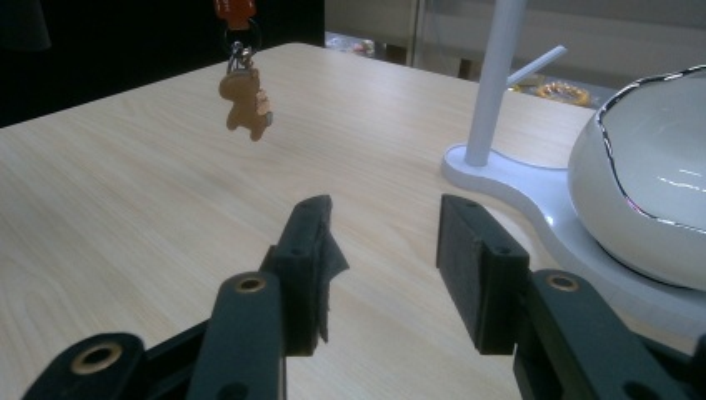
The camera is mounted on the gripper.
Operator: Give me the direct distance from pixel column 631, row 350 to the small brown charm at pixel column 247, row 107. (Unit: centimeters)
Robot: Around 25.3 cm, point to point.
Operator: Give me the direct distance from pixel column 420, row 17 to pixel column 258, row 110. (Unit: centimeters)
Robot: Around 152.1 cm, point to point.
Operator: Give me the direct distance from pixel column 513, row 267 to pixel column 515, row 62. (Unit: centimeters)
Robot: Around 159.6 cm, point to point.
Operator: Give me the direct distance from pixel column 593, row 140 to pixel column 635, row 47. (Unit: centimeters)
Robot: Around 132.5 cm, point to point.
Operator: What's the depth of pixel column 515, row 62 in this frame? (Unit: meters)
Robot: Looks like 1.433 m.
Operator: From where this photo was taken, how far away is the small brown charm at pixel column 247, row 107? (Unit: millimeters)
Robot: I'd say 259 mm.
